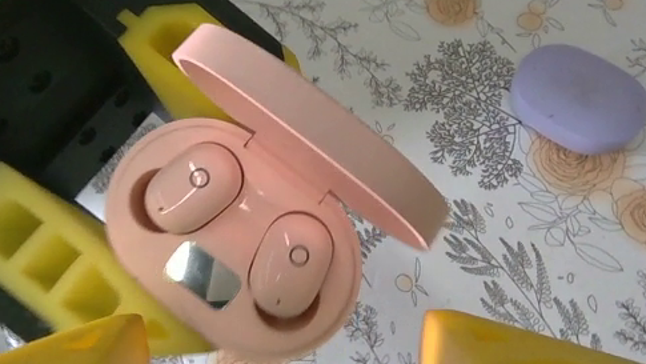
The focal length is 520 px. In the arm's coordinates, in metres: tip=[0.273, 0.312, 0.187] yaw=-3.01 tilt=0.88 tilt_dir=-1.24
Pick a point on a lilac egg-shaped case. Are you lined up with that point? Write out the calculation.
Lilac egg-shaped case: at (578, 97)
Where the gripper would land if lowered straight down: (302, 341)
Offset right in the picture ~ 0.107 m
Offset up in the picture ~ 0.104 m
Picture right, in the arm's axes = (cos(yaw), sin(yaw)) = (cos(-3.01), sin(-3.01)) = (-0.991, -0.131)
Picture up, in the arm's axes = (-sin(yaw), cos(yaw)) = (0.131, -0.991)
Move = offset right * picture right + offset up * picture up = 0.107 * (-0.991, -0.131) + 0.104 * (0.131, -0.991) = (-0.092, -0.117) m
Target = tip + move = (0.273, 0.312) + (-0.092, -0.117) = (0.181, 0.195) m
Distance to move = sqrt((-0.092)**2 + (-0.117)**2) = 0.149 m
Lined up (within 0.02 m)? 0.149 >= 0.02, so no
